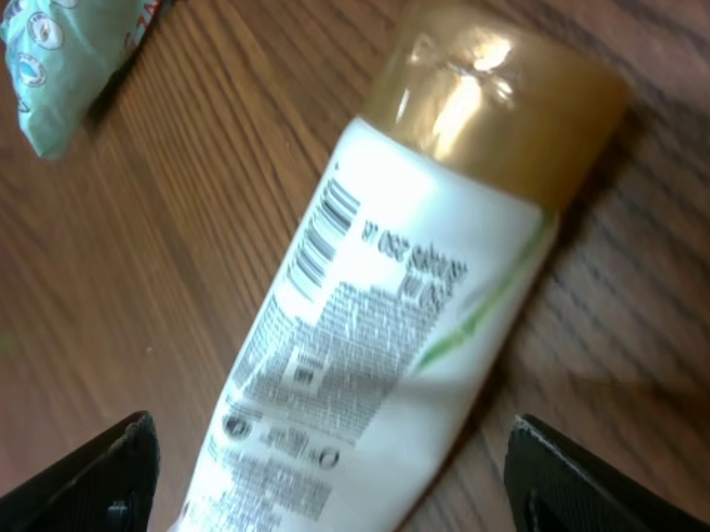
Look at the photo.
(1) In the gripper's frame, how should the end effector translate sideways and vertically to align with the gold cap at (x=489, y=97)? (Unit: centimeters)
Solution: right by 3.0 cm and up by 6.2 cm
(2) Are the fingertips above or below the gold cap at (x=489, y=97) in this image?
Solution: below
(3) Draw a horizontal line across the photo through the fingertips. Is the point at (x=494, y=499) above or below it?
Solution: below
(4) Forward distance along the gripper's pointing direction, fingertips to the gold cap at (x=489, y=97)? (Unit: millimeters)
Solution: about 22 mm
